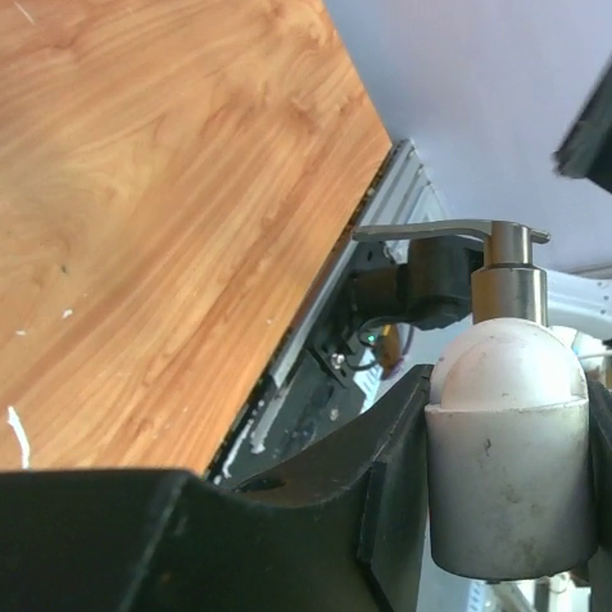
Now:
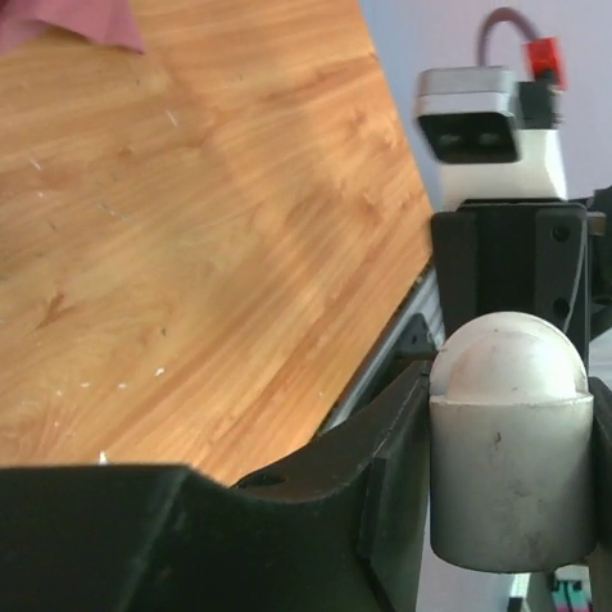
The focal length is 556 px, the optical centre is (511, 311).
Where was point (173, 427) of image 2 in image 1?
[96, 372]
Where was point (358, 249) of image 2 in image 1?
[293, 162]
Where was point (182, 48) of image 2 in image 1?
out of view
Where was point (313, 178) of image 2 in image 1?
[228, 83]
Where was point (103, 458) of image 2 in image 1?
[12, 413]
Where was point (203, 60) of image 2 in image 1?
out of view
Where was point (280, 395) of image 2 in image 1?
[220, 327]
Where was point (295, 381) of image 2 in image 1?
[237, 310]
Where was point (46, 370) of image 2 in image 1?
out of view
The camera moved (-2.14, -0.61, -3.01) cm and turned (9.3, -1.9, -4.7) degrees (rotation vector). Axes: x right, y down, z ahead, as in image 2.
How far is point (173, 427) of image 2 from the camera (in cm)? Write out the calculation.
Same point in image 1: (96, 372)
Lens distortion: too large to triangulate
Depth by eye ≈ 35.5 cm
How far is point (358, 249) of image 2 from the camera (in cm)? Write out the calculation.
Same point in image 1: (293, 162)
Lens distortion: small
Corrected for the turn = (293, 162) rotated by (-9.3, 1.9, 4.7) degrees = (329, 241)
Shift in x = 329 − 358 = -29 px
Pixels from centre = 329 − 511 = -182 px
Depth = (focal length × move right − pixels from centre × move ahead) / shift = (556 × (-2.14) − (-182) × (-3.01)) / (-29) = (-1189.84 − 547.82) / (-29) = -1737.66 / (-29) = 59.9 cm
